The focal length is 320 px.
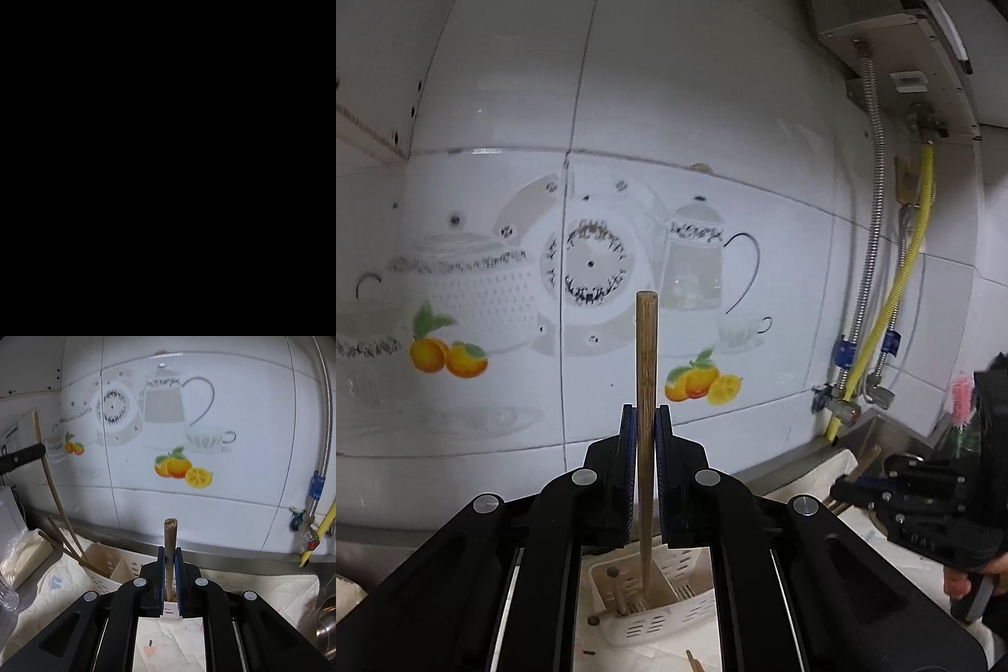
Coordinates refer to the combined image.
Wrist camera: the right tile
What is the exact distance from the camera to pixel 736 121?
25.3 cm

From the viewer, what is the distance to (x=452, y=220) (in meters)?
0.172

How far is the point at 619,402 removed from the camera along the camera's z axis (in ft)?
0.937

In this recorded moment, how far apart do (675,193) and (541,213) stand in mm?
110

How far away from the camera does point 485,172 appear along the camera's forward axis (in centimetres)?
17.3

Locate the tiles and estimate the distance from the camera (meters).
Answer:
(694, 129), 0.237 meters

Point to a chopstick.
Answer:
(644, 361)

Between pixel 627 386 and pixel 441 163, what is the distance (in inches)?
9.53

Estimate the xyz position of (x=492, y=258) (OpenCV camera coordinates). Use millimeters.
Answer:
(-126, -56, 196)

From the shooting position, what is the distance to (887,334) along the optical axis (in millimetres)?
459

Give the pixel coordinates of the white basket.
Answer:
[658, 615]

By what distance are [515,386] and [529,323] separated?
5.4 centimetres

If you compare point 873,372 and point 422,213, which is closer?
point 422,213

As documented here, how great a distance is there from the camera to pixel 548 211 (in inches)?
8.08

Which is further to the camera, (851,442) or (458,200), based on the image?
(851,442)

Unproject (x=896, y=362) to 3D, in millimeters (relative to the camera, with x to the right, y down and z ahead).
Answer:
(484, 57, 557)

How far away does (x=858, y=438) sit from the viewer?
569mm

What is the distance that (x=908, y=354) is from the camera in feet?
1.702

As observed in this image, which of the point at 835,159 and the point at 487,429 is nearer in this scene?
the point at 487,429

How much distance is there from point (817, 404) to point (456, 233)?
19.76 inches
